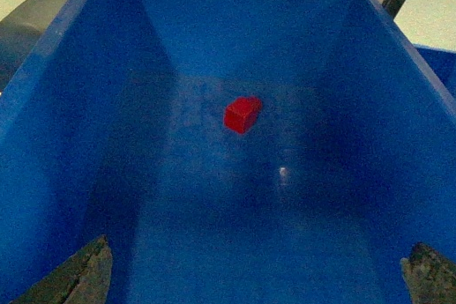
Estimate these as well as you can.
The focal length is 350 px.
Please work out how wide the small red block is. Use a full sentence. Measured across, the small red block comes to 49 millimeters.
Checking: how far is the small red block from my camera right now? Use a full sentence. The camera is separated from the small red block by 480 millimeters.
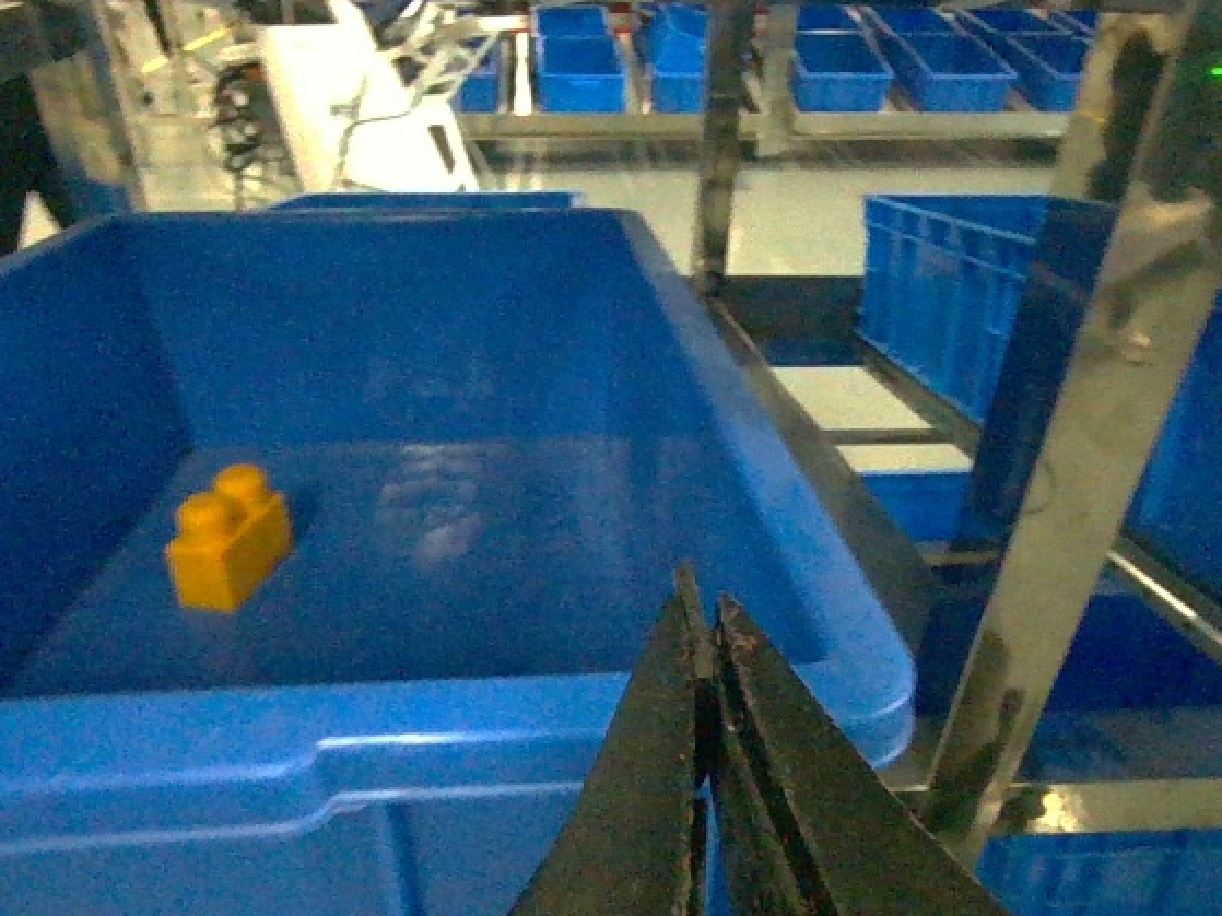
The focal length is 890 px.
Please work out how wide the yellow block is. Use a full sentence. Measured across, the yellow block comes to 73 millimeters.
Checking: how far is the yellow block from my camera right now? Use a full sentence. The camera is separated from the yellow block by 459 millimeters.
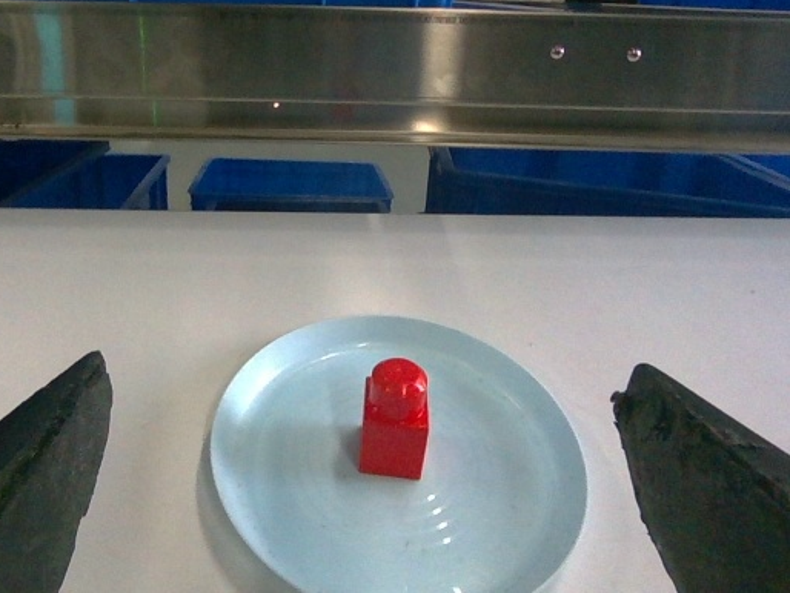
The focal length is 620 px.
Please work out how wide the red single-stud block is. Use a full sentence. Measured across, the red single-stud block comes to 31 millimeters.
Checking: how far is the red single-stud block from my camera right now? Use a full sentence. The camera is separated from the red single-stud block by 291 millimeters.
